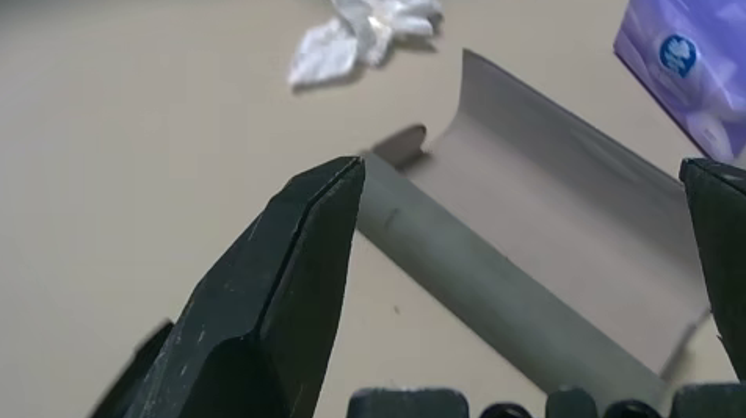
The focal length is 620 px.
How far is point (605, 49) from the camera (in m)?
0.404
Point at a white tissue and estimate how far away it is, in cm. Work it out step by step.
Position in the image: (384, 7)
Edges: (306, 33), (436, 1)
Size in the image = sqrt((436 - 306)^2 + (33 - 1)^2) = 134 px
Real size: about 7.9 cm
Distance from the camera = focal length * real size / size in the image = 620 * 7.9 / 134 = 36.6 cm
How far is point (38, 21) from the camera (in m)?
0.329
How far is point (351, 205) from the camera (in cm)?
11.4
